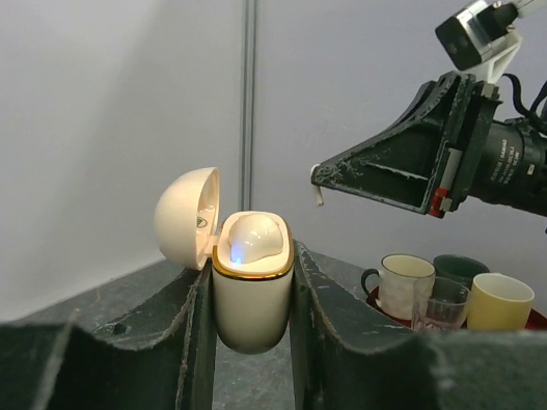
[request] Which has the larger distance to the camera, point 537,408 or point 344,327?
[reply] point 344,327
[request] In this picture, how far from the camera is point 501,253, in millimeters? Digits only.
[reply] 759
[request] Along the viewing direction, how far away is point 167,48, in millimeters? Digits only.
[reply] 800
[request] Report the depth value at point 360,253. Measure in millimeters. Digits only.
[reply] 930
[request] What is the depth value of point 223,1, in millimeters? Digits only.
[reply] 889
